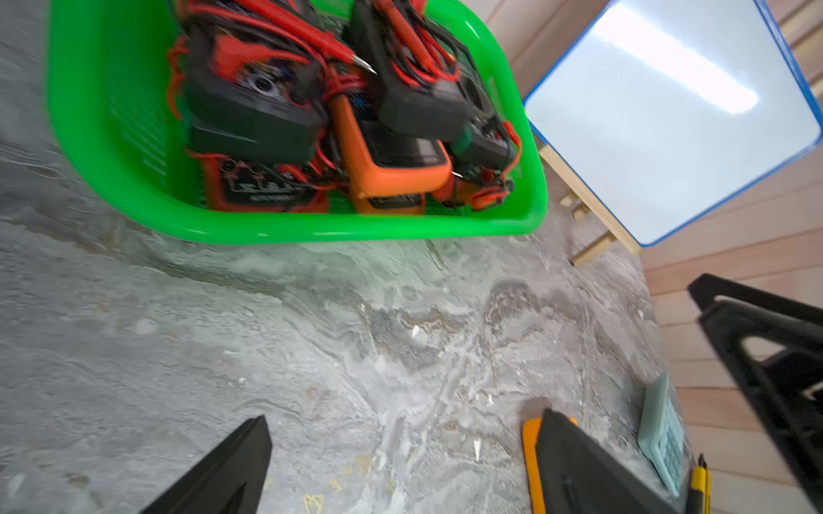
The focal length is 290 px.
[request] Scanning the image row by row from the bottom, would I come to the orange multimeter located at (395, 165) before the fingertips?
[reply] no
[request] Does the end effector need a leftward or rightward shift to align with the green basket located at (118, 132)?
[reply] left
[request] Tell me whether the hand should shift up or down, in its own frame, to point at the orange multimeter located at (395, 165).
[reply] up
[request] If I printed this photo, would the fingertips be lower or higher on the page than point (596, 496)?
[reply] higher
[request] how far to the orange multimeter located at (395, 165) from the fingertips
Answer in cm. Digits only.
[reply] 15.9
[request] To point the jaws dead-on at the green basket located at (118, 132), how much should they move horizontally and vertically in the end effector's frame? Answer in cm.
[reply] left 14.4, up 7.8
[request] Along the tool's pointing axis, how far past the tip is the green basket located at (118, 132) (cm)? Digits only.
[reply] 9.5
